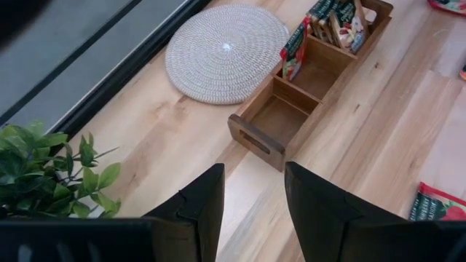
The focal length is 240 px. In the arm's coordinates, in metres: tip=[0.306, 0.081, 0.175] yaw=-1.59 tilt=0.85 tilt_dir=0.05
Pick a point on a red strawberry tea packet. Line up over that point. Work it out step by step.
Red strawberry tea packet: at (437, 206)
Where the gripper would land: (257, 226)
Gap right in the picture ≈ 0.192 m
Gap up in the picture ≈ 0.015 m
Picture right, in the arm's axes = (cos(yaw), sin(yaw)) = (cos(-1.59), sin(-1.59)) = (-0.019, -1.000)
Picture up, in the arm's axes = (-sin(yaw), cos(yaw)) = (1.000, -0.019)
Move = gap right * picture right + gap up * picture up = 0.192 * (-0.019, -1.000) + 0.015 * (1.000, -0.019) = (0.011, -0.192) m
Goal = tip + move = (0.306, 0.081) + (0.011, -0.192) = (0.317, -0.111) m
Length of the move = sqrt(0.011^2 + (-0.192)^2) = 0.192 m
Lined up already (within 0.02 m)? 0.192 >= 0.02, so no
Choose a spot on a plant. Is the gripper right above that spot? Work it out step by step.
Plant: at (44, 190)
Where the gripper would land: (257, 226)
Gap right in the picture ≈ -0.189 m
Gap up in the picture ≈ 0.020 m
Picture right, in the arm's axes = (cos(yaw), sin(yaw)) = (cos(-1.59), sin(-1.59)) = (-0.019, -1.000)
Picture up, in the arm's axes = (-sin(yaw), cos(yaw)) = (1.000, -0.019)
Move = gap right * picture right + gap up * picture up = -0.189 * (-0.019, -1.000) + 0.020 * (1.000, -0.019) = (0.024, 0.189) m
Goal = tip + move = (0.306, 0.081) + (0.024, 0.189) = (0.330, 0.270) m
Length of the move = sqrt(0.024^2 + 0.189^2) = 0.191 m
Lined up (within 0.02 m)? 0.191 >= 0.02, so no
